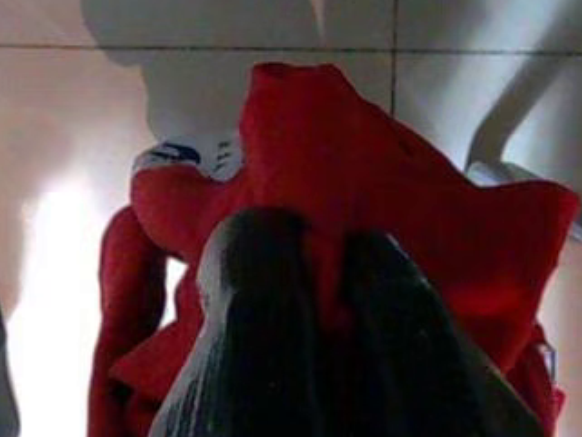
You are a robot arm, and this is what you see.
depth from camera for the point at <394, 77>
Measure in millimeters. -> That's 631 millimeters.
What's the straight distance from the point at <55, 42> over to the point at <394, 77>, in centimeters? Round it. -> I get 29 centimeters.
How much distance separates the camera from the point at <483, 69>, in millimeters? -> 631 millimeters or so.
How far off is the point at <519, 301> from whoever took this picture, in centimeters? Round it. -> Depth: 12 centimeters.
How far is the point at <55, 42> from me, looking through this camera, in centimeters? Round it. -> 62 centimeters or so.
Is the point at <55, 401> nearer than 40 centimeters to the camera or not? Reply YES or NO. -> NO
